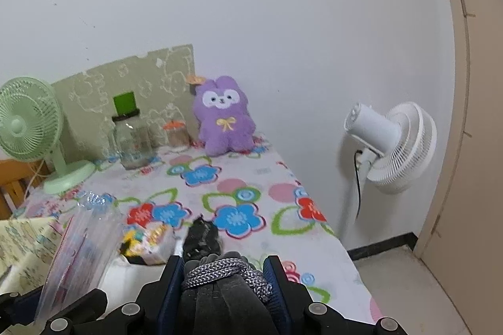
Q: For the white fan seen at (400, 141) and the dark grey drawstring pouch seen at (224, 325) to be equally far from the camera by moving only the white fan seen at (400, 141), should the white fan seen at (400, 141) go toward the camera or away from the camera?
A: toward the camera
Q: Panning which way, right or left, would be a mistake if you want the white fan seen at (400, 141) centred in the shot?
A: left
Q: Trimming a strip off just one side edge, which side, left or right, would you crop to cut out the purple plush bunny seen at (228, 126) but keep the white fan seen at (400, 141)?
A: left
